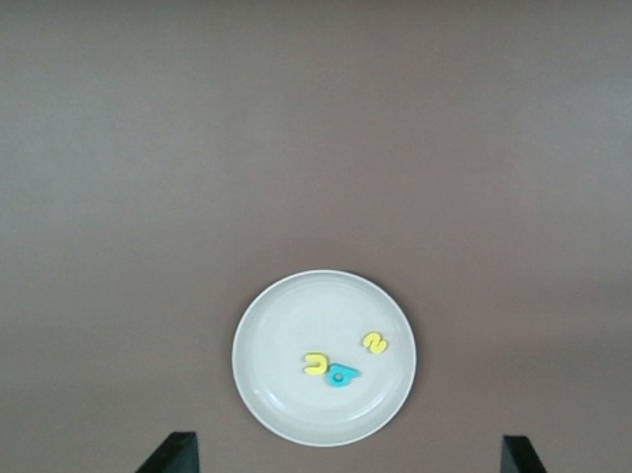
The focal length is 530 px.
Determine whether the gripper is lined up with the beige plate at (306,310) to a tolerance of 4.1 centimeters. Answer in JSON.
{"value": false}

Compute the distance along the gripper's forward axis from the finger tips to the beige plate at (306,310). Use centimeters. A rough figure will do. Answer in JSON.
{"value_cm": 42}

